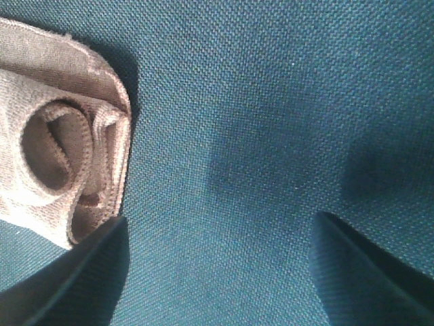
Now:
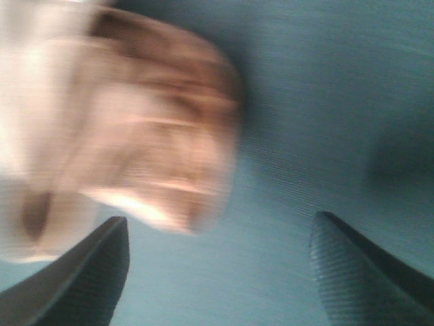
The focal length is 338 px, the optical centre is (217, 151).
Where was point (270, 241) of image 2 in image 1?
[168, 252]
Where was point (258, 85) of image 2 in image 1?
[141, 98]
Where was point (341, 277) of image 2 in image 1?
on the gripper
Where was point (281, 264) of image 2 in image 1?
[180, 273]
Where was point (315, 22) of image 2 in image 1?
[187, 38]
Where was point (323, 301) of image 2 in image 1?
on the gripper
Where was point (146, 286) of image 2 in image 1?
hidden
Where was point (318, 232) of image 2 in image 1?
on the gripper
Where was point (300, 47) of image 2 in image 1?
[176, 61]
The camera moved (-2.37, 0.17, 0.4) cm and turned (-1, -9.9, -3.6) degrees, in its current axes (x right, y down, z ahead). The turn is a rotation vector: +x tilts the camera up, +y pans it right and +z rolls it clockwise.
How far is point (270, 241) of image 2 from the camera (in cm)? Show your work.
Same point in image 1: (168, 252)
Lens distortion: small
Without the rotation = (168, 252) rotated by (1, 9.9, 3.6) degrees = (221, 243)
Parallax in x = 221 - 270 = -49 px
Pixels from centre = 221 - 217 = 4 px
Depth = (focal length * move right - pixels from centre * move ahead) / parallax = (338 * (-2.37) - 4 * 0.4) / (-49) = (-801.06 - 1.6) / (-49) = -802.66 / (-49) = 16.4 cm
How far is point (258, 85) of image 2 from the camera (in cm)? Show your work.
Same point in image 1: (141, 98)
Lens distortion: small
Without the rotation = (141, 98) rotated by (1, 9.9, 3.6) degrees = (204, 90)
Parallax in x = 204 - 258 = -54 px
Pixels from centre = 204 - 217 = -13 px
Depth = (focal length * move right - pixels from centre * move ahead) / parallax = (338 * (-2.37) - (-13) * 0.4) / (-54) = (-801.06 - (-5.2)) / (-54) = -795.86 / (-54) = 14.7 cm
